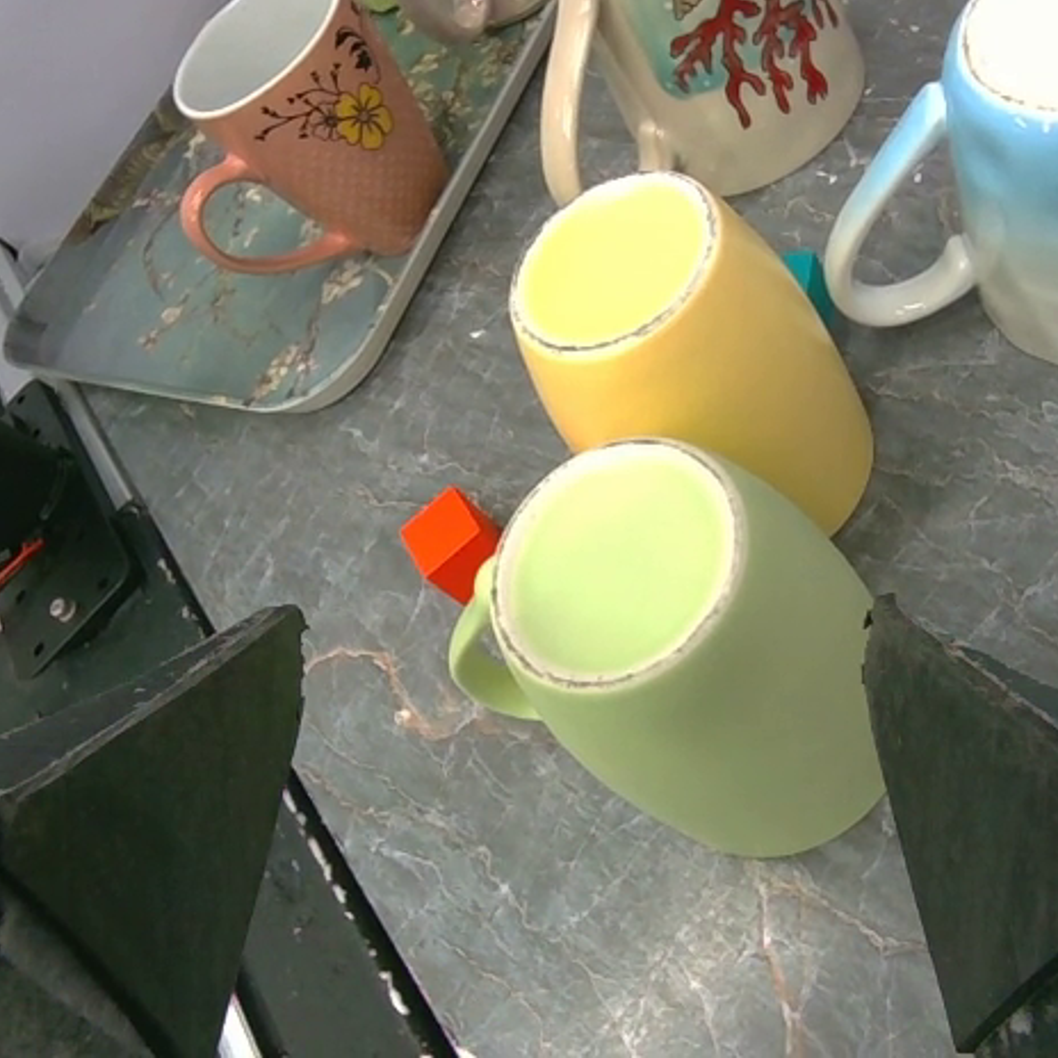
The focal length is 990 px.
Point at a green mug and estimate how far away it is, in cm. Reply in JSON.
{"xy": [666, 603], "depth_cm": 18.7}
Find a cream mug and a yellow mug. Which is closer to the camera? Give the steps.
Cream mug: pixel (721, 42), depth ≈ 32.6 cm
Yellow mug: pixel (673, 345), depth ≈ 22.5 cm
Depths: 22.5 < 32.6
Closer to the camera: yellow mug
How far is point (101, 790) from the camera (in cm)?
8.8
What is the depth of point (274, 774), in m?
0.134
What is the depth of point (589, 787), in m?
0.290
